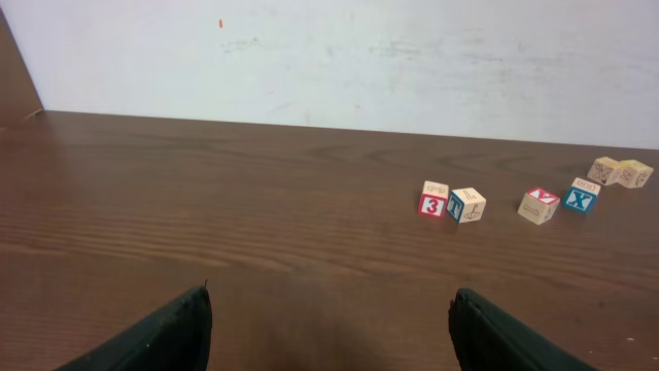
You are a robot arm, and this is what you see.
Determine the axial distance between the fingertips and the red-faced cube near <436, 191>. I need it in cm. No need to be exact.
28 centimetres more.
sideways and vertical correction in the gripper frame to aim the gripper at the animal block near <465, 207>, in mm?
It's 153 millimetres to the right and 117 millimetres down.
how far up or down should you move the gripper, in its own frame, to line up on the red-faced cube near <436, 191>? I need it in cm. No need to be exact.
Move 11 centimetres down.
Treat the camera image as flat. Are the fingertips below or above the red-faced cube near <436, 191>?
The fingertips appear below the red-faced cube near <436, 191> in the camera image.
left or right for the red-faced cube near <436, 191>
Right for the red-faced cube near <436, 191>.
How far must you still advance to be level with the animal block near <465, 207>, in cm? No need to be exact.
The animal block near <465, 207> is 26 centimetres ahead.
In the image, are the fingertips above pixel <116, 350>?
Yes.
